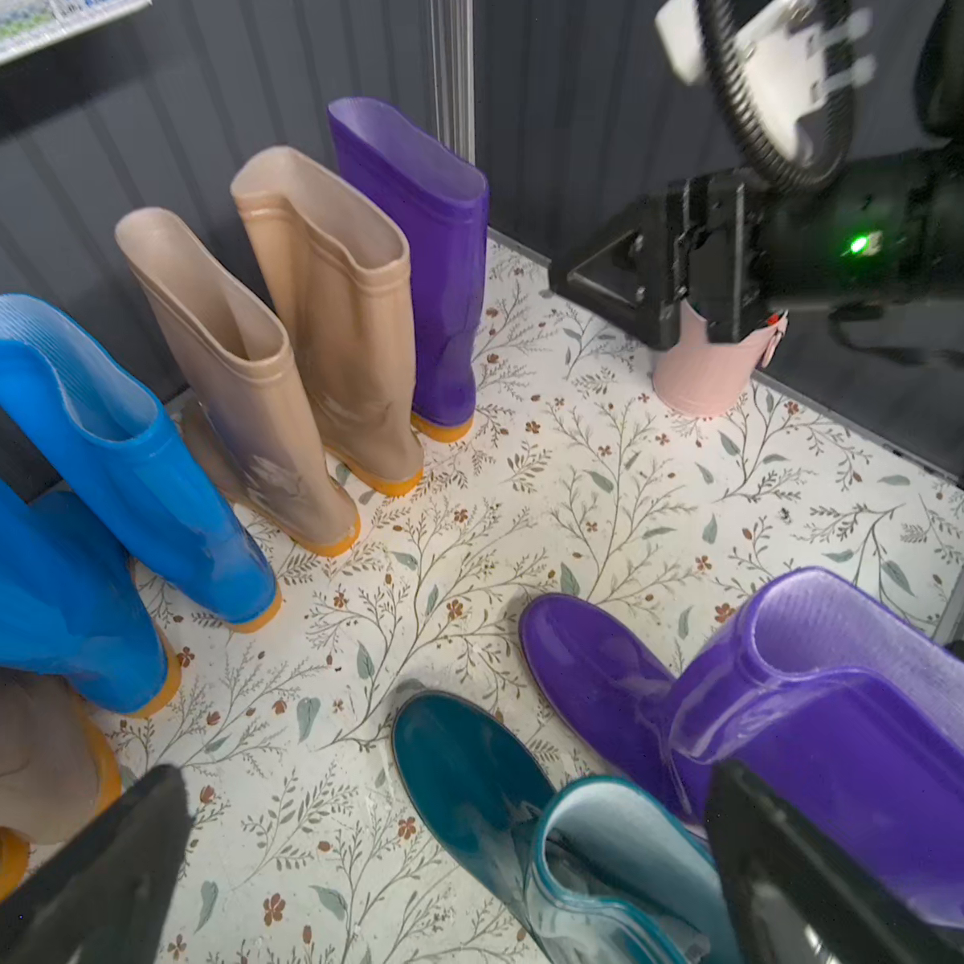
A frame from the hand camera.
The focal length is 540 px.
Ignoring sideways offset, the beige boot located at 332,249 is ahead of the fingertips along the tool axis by 29.9 cm.
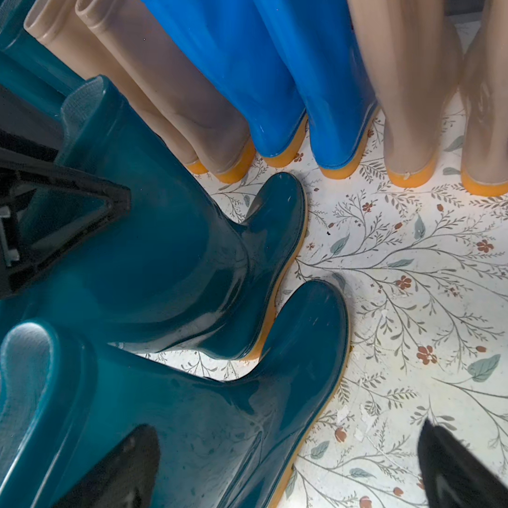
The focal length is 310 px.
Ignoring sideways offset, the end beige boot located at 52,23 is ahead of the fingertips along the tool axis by 33.0 cm.
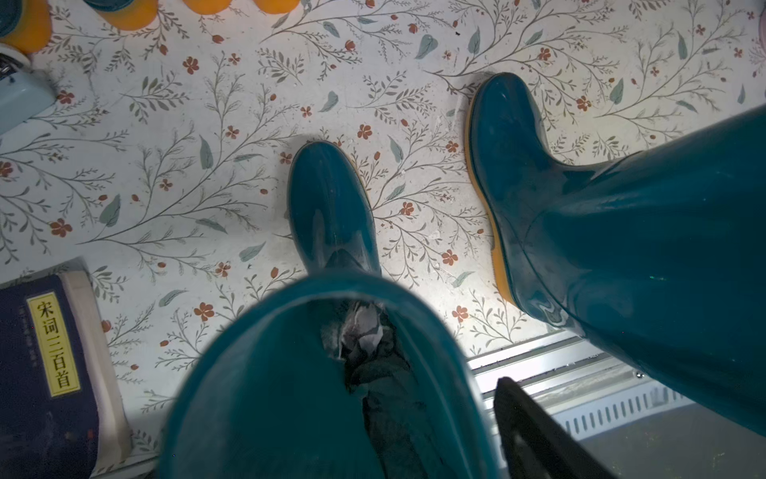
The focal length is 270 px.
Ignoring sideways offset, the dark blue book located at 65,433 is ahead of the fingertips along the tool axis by 8.9 cm.
